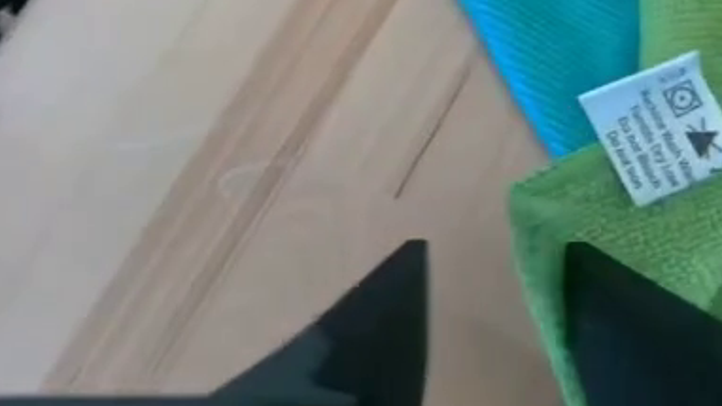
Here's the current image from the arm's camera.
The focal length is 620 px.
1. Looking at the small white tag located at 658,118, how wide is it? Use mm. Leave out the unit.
25
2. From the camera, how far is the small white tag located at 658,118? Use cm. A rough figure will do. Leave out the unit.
13
